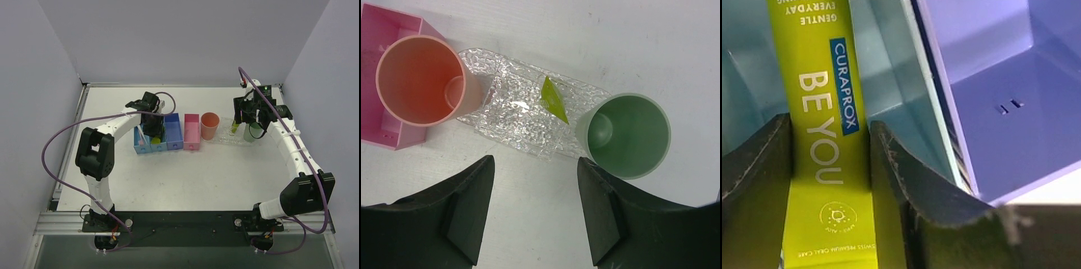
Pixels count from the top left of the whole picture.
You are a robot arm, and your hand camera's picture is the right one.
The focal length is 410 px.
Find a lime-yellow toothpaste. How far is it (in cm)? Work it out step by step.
Location: (810, 25)
Opposite edges: (780, 70), (856, 63)
Apparent size = √((856 − 780)² + (70 − 63)²) = 76 px
Physical size ≈ 2.6 cm
Distance = focal length × physical size / apparent size = 410 × 2.6 / 76 = 14.0 cm
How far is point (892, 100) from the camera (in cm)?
20.8
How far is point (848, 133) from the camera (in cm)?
13.5
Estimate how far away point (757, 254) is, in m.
0.089
